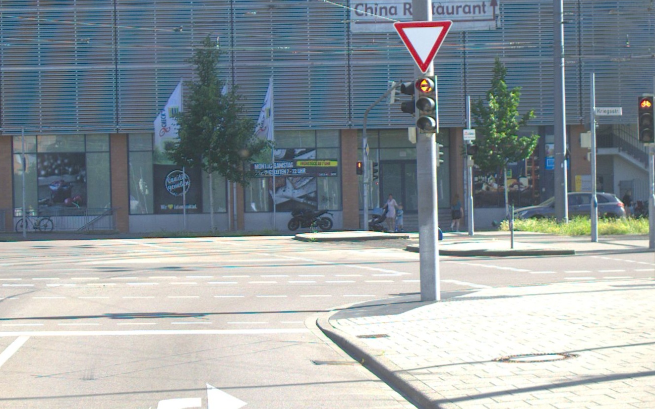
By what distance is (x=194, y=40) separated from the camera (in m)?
78.3

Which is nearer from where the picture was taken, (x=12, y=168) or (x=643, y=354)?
(x=643, y=354)

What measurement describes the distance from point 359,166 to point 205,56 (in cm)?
878

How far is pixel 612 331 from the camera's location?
59.0ft

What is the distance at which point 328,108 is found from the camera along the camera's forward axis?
7864cm

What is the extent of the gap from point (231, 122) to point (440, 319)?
162ft

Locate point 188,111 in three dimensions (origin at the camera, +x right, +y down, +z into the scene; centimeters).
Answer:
(-624, -414, 7617)

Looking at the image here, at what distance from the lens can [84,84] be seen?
7807 centimetres

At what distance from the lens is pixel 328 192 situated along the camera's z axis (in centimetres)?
7928

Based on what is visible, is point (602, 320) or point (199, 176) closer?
point (602, 320)

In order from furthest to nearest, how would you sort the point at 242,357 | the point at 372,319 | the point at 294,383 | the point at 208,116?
the point at 208,116, the point at 372,319, the point at 242,357, the point at 294,383

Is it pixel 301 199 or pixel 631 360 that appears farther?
pixel 301 199

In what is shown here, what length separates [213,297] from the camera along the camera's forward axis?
2635 centimetres

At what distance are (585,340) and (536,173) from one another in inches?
2488

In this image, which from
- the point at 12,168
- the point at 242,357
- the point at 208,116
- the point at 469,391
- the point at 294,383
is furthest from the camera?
the point at 12,168

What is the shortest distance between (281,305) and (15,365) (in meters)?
9.19

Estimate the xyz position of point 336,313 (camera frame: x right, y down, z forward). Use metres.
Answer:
(0.13, 1.50, 23.56)

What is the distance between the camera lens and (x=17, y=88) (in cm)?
7797

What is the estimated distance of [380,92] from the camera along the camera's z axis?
258 ft

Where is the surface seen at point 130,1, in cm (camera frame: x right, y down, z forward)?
(-911, -930, 7828)

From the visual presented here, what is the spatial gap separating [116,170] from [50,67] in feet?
18.3

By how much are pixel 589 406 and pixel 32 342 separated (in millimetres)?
8188

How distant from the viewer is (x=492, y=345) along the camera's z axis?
17.0 meters
